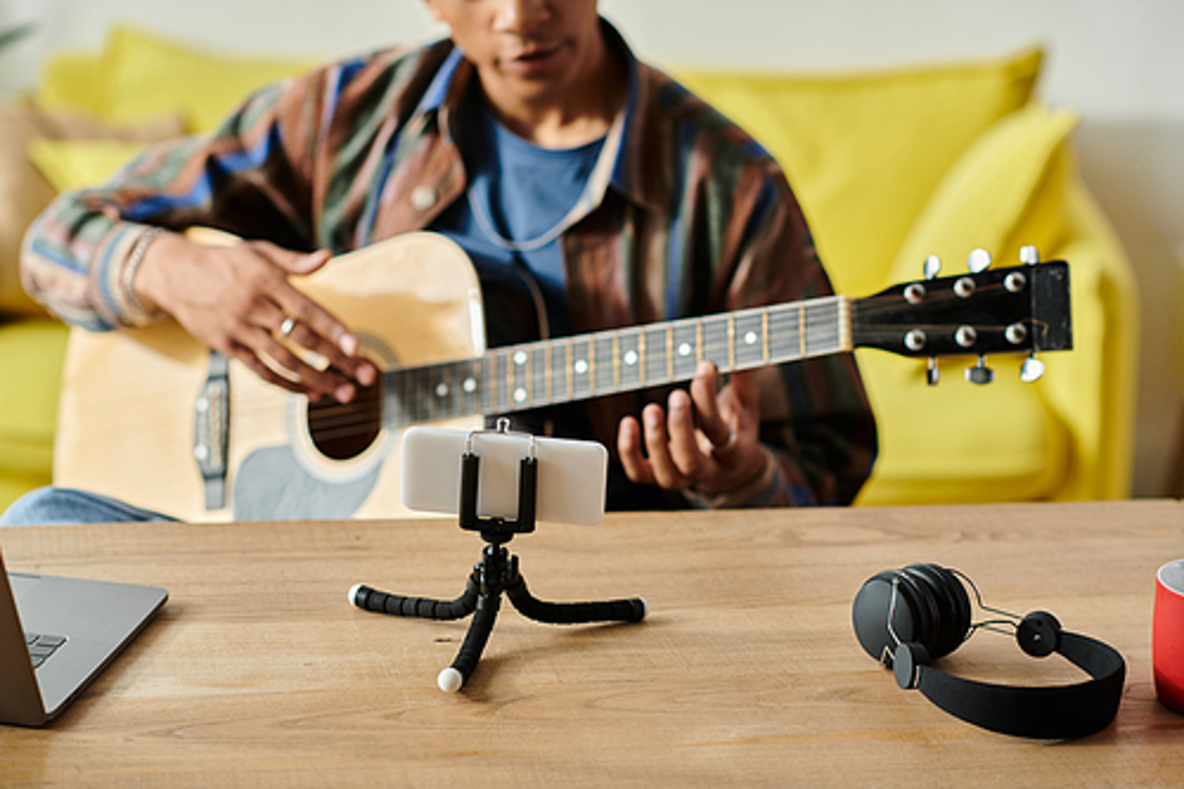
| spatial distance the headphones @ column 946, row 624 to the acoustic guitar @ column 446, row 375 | 62.3 centimetres |
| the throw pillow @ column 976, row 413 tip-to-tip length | 46.2 centimetres |
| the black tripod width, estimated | 18.9 centimetres |
